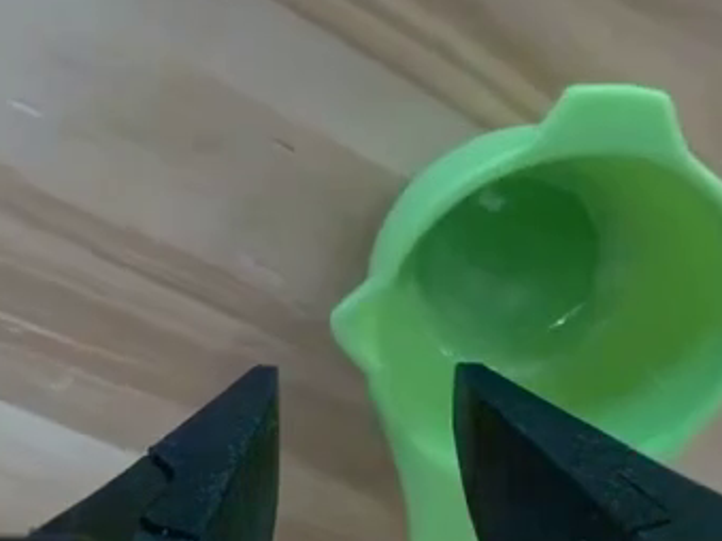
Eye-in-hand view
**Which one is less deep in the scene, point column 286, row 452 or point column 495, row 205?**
Should be point column 495, row 205.

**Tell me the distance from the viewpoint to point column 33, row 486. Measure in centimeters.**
Depth: 16.3 cm.

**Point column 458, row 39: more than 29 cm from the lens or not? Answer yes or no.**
no

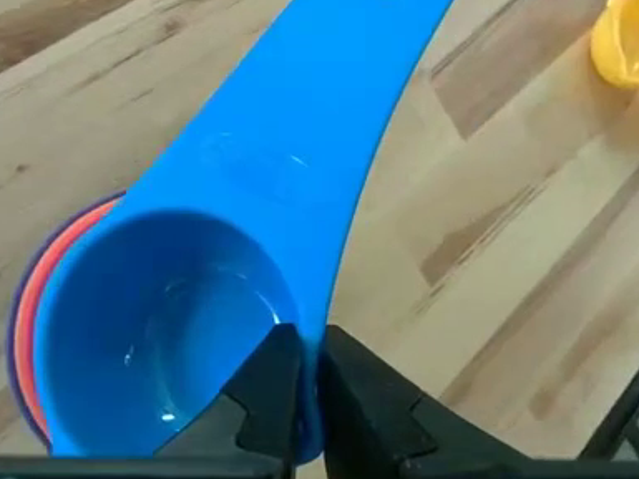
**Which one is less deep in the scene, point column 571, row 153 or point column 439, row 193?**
Should be point column 439, row 193.

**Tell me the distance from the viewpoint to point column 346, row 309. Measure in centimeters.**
Depth: 24.2 cm.

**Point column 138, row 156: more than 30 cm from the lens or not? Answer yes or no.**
no

